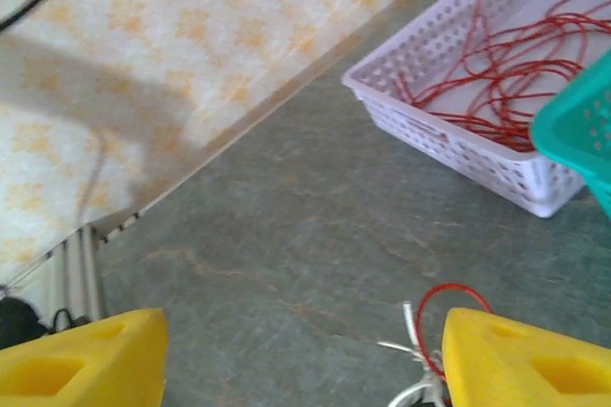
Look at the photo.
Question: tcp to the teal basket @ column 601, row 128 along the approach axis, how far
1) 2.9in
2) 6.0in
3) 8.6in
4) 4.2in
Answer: 3

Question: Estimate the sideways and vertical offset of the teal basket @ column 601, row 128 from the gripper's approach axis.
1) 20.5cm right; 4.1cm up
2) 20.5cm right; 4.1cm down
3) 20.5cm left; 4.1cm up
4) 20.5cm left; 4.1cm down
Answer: 2

